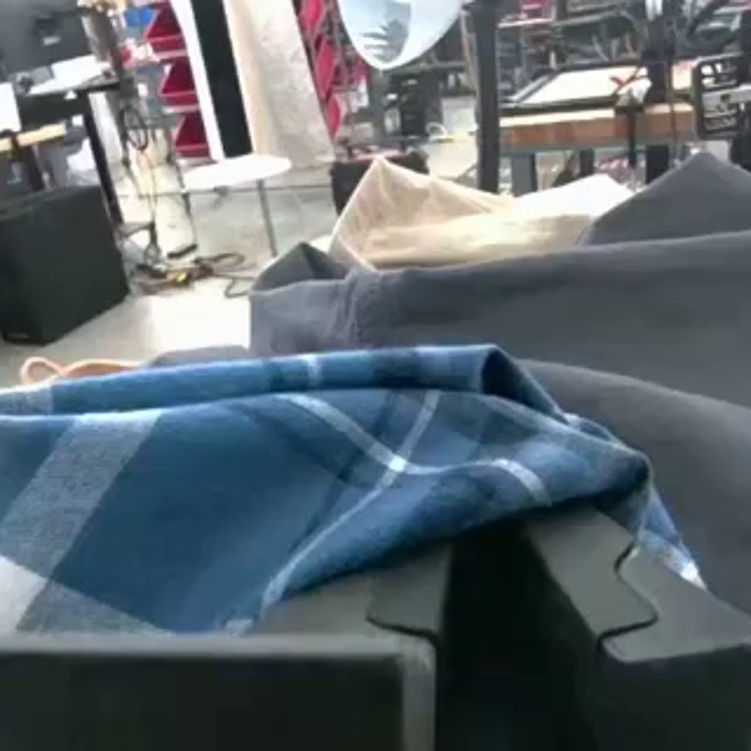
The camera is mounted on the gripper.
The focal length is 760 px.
how far from the plaid shirt seen at (170, 491) are the gripper tips right now
Give it in mm. Reply in plain English.
Answer: The gap is 43 mm.
